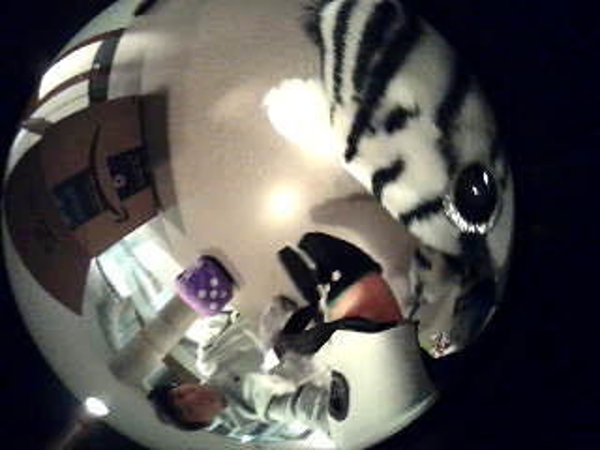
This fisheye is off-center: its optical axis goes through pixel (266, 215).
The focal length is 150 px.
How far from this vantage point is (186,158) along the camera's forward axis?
134mm

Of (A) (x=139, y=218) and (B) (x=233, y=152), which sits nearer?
(B) (x=233, y=152)

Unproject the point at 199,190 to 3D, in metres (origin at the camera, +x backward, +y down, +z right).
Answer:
(-0.149, -0.027, -0.073)

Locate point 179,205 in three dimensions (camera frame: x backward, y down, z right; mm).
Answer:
(-189, -14, -125)

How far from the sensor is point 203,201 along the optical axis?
0.512 ft

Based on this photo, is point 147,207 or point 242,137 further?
point 147,207

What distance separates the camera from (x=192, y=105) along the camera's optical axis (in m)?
0.100

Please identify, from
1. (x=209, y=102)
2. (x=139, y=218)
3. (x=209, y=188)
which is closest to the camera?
(x=209, y=102)

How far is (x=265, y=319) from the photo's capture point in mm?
189

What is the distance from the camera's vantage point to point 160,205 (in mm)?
225

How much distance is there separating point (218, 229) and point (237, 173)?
83mm

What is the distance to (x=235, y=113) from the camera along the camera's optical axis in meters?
0.089

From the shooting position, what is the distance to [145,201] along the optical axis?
203 mm

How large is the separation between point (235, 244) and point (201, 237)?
0.217 feet

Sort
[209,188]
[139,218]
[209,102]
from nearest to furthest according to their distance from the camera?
[209,102]
[209,188]
[139,218]

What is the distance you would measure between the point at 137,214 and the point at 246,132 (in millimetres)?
236

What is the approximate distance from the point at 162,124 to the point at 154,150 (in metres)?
0.047

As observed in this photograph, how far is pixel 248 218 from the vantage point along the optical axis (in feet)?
0.450

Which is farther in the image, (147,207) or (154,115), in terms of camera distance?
(147,207)

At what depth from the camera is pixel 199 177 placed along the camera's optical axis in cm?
13.9

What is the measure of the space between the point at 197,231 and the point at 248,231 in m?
0.097

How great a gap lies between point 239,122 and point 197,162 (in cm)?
6.2

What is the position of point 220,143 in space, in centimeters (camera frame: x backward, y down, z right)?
(-10.8, -5.9, -3.7)
